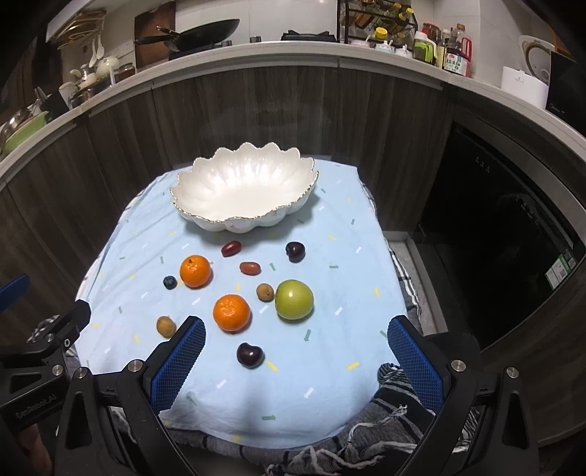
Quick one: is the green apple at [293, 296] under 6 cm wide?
yep
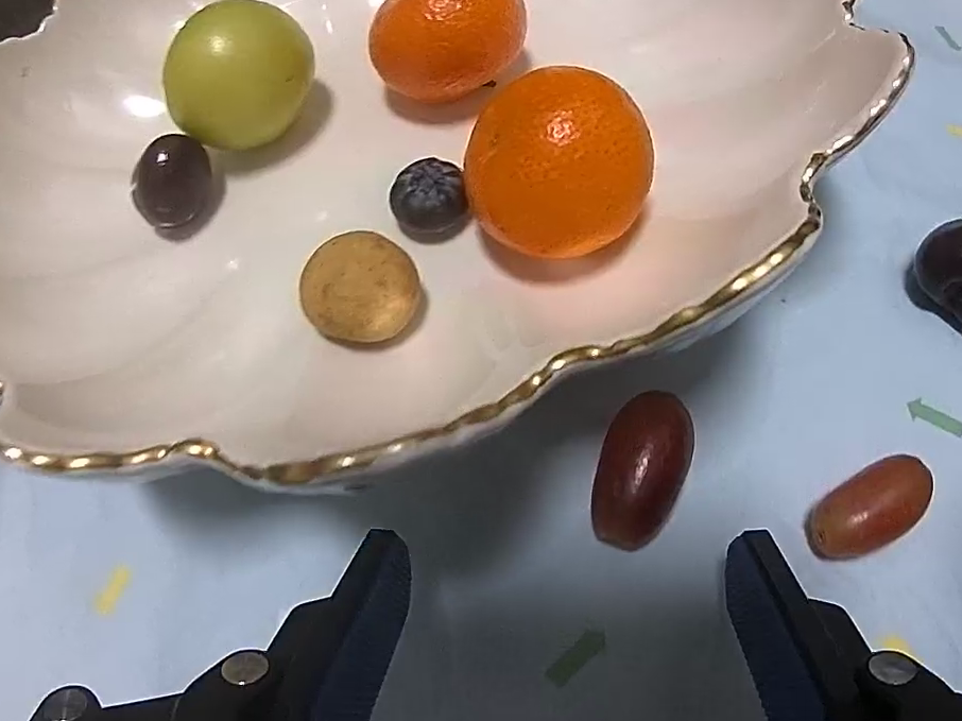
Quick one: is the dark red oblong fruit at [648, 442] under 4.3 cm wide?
yep
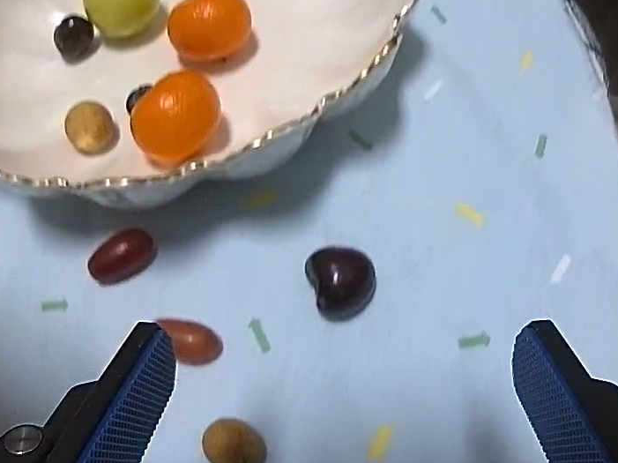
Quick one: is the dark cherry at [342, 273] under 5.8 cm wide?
yep
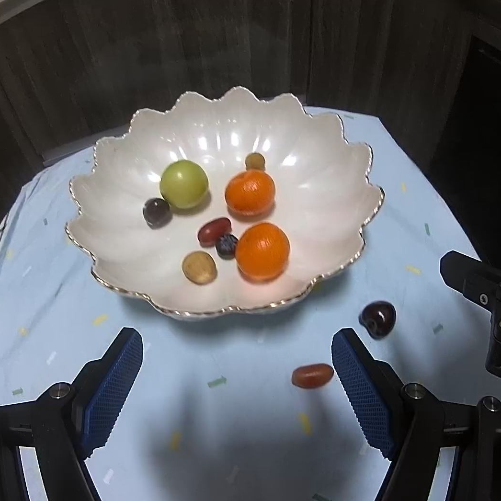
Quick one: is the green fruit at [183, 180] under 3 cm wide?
nope
